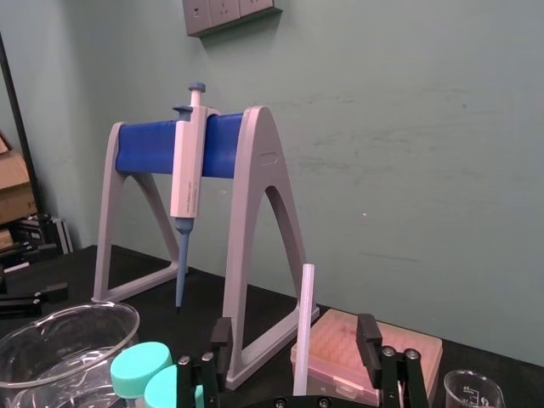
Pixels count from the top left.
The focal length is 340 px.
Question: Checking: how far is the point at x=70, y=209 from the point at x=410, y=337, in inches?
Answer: 62.1

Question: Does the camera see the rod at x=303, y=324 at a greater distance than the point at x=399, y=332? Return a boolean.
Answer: false

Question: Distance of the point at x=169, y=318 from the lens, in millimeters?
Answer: 469

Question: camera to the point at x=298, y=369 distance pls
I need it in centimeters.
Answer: 18.1

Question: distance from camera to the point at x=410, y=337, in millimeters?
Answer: 315

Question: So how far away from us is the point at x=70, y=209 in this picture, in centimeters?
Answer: 149.0

